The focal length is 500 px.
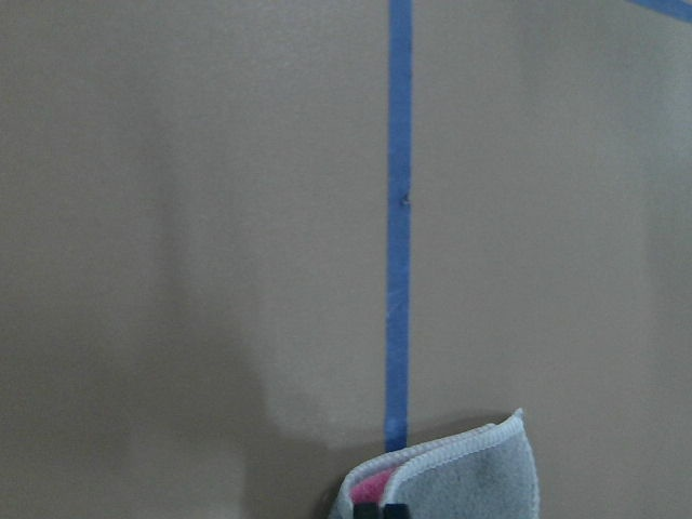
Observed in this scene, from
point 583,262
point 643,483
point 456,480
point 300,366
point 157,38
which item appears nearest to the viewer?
point 157,38

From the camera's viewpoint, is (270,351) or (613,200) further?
(613,200)

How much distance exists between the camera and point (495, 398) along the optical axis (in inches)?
8.44

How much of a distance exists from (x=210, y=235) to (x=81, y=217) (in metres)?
0.037

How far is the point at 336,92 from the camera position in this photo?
0.592 feet

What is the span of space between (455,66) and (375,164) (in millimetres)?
54

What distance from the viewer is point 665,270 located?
0.263m

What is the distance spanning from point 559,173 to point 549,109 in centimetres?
2.9

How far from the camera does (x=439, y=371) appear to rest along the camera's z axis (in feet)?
0.662

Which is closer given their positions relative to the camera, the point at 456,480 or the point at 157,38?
the point at 157,38

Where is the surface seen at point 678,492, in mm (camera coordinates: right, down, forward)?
(184, 128, 275)

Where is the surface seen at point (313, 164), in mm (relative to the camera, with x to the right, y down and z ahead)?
(-12, -34, 177)

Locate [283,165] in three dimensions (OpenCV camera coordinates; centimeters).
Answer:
(-2.1, -3.3, 17.3)

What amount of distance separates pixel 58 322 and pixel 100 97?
0.067 metres

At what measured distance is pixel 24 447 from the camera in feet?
0.472

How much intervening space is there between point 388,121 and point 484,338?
9.8cm

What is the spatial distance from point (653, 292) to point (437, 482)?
0.154 meters

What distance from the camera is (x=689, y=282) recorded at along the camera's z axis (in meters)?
0.273

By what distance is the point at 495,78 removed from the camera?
0.209 meters

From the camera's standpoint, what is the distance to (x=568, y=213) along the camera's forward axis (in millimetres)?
230

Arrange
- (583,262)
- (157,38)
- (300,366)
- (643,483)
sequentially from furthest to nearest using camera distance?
1. (643,483)
2. (583,262)
3. (300,366)
4. (157,38)

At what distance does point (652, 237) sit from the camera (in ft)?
0.845
